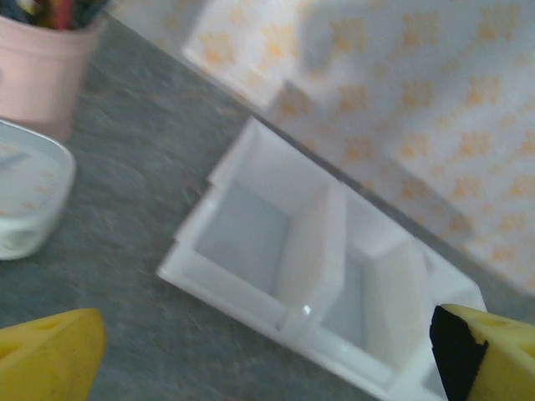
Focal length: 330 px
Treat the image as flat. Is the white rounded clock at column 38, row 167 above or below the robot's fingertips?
The white rounded clock at column 38, row 167 appears above the robot's fingertips in the image.

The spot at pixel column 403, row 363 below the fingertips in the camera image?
Yes.

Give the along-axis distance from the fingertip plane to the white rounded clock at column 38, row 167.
About 5.7 inches along the axis.

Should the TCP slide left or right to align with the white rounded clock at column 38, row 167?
Going by the photo, left.

